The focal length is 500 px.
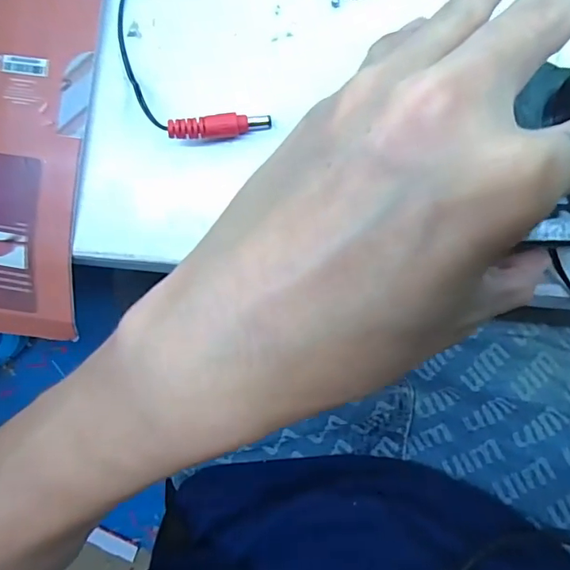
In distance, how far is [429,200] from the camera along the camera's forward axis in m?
0.102

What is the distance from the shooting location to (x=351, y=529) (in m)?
0.353

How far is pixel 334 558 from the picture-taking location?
34.2 cm

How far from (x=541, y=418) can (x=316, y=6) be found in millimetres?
333

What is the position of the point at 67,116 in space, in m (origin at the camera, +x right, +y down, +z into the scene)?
(-0.100, -0.078, 0.223)

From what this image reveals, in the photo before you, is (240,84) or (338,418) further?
(338,418)

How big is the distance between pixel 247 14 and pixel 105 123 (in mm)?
81

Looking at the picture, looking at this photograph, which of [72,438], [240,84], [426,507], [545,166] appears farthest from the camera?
[426,507]

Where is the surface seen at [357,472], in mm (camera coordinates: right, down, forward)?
(54, 142, 388)

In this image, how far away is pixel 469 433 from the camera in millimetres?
389

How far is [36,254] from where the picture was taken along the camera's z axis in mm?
234

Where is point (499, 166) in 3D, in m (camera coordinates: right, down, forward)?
(0.042, -0.024, 0.098)

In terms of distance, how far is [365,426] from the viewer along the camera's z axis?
0.415 metres

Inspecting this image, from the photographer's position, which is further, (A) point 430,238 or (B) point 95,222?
(B) point 95,222

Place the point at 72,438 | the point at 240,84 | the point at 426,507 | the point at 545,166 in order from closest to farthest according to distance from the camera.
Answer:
1. the point at 545,166
2. the point at 72,438
3. the point at 240,84
4. the point at 426,507

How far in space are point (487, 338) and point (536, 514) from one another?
5.16 inches

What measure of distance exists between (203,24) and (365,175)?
155 mm

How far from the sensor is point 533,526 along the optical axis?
1.229 feet

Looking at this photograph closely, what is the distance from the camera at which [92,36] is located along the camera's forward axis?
0.719 ft

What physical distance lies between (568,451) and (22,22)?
447mm

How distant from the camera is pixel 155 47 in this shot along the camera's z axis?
0.222 metres

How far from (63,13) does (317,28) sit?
0.118 metres
